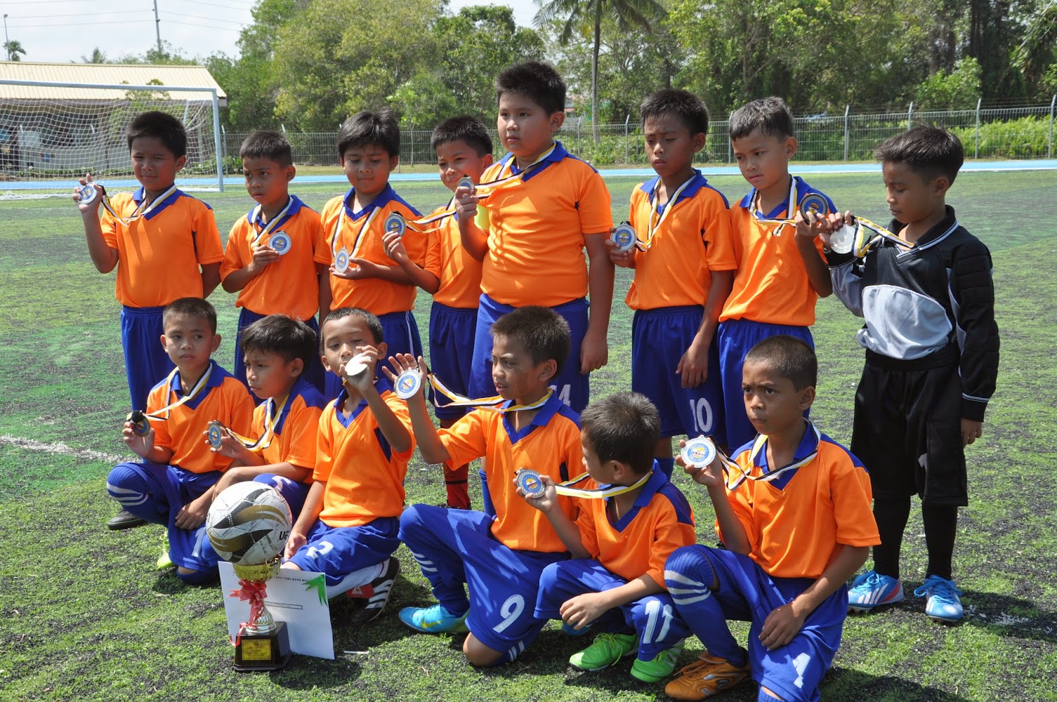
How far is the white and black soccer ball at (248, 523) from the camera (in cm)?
285.0
